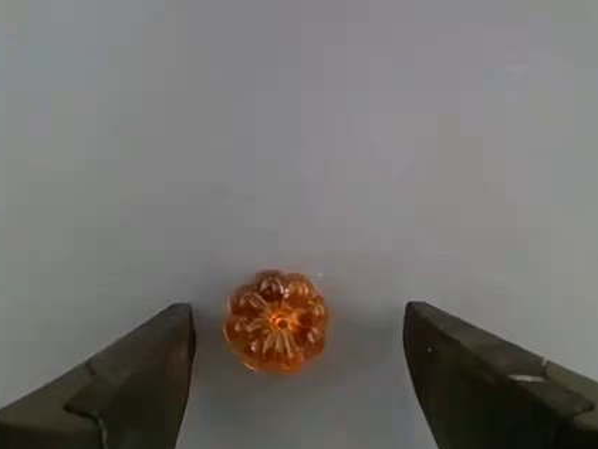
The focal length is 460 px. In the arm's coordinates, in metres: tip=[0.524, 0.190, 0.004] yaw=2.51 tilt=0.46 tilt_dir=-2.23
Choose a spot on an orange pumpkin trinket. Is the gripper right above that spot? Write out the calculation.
Orange pumpkin trinket: at (277, 321)
Where the gripper would land: (298, 332)
Offset right in the image ≈ -0.005 m
Offset up in the image ≈ 0.002 m
Image right, in the arm's axes = (cos(yaw), sin(yaw)) = (cos(2.51), sin(2.51)) = (-0.807, 0.590)
Image up, in the arm's axes = (-sin(yaw), cos(yaw)) = (-0.590, -0.807)
Move = offset right * image right + offset up * image up = -0.005 * (-0.807, 0.590) + 0.002 * (-0.590, -0.807) = (0.003, -0.005) m
Target = tip + move = (0.524, 0.190) + (0.003, -0.005) = (0.527, 0.185) m
Distance to move = sqrt(0.003^2 + (-0.005)^2) = 0.006 m
Lined up (within 0.02 m)? 0.006 < 0.02, so yes
